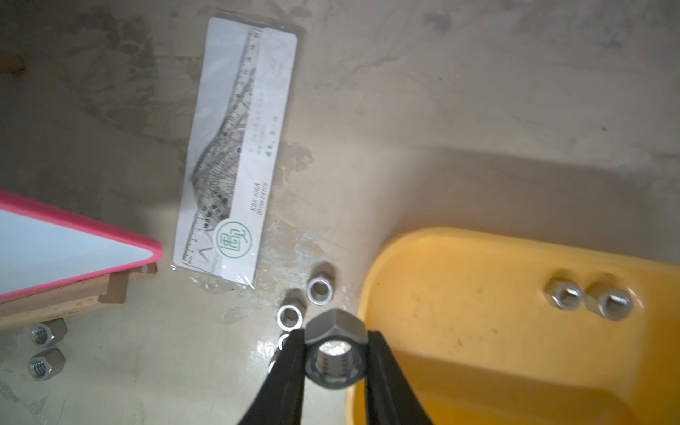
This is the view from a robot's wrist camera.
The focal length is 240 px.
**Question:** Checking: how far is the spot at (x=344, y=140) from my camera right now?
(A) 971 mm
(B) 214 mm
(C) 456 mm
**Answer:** (B) 214 mm

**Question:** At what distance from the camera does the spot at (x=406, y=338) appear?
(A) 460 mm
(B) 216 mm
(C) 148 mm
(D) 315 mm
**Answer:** (B) 216 mm

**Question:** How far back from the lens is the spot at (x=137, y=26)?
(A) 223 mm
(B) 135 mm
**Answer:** (A) 223 mm

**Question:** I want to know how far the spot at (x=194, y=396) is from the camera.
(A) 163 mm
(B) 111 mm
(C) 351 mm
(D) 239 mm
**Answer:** (D) 239 mm

